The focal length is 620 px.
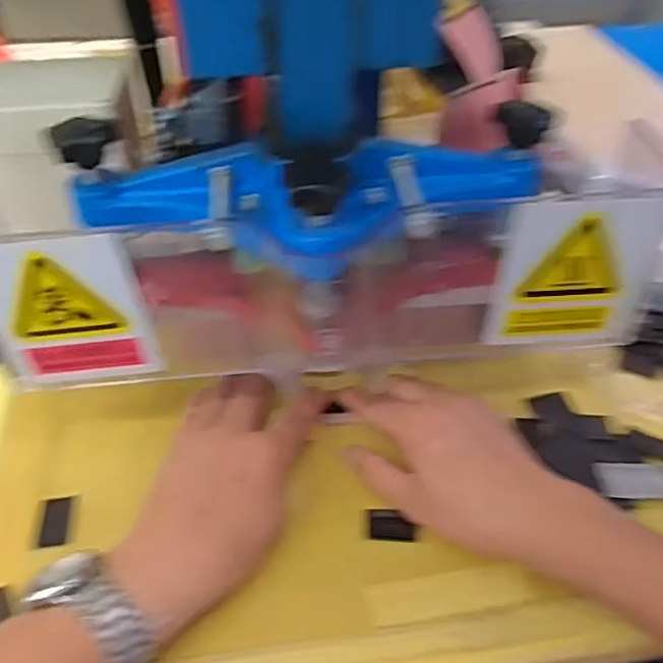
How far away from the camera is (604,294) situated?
1.173 ft

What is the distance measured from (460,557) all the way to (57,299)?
273mm

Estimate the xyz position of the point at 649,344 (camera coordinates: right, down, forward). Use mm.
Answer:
(263, 11, 510)

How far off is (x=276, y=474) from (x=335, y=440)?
65 mm

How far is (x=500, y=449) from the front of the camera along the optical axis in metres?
0.372

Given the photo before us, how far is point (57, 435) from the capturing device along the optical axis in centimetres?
45.5

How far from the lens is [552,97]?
99.3 centimetres

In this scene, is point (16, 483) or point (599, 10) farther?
point (599, 10)

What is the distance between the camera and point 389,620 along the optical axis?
0.364 meters

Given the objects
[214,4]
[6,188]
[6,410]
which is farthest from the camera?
[6,410]

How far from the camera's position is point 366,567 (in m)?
0.377

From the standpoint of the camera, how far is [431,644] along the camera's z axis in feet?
1.188

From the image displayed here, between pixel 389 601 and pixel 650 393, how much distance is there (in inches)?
10.40

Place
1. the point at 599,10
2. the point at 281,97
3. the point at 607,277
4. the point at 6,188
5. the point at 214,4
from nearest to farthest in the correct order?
1. the point at 214,4
2. the point at 281,97
3. the point at 607,277
4. the point at 6,188
5. the point at 599,10

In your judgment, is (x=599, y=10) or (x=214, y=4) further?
(x=599, y=10)

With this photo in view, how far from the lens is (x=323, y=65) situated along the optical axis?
29.1 centimetres

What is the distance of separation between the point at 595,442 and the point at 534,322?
0.139 meters

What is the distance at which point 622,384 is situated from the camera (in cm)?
48.5

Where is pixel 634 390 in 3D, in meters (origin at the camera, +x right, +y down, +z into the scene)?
(0.236, 0.046, 0.480)

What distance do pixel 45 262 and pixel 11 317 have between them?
0.041m

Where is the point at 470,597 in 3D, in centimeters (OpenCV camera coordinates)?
(8.1, 15.6, 36.1)

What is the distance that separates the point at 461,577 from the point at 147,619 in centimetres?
17.8

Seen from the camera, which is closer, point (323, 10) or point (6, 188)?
point (323, 10)
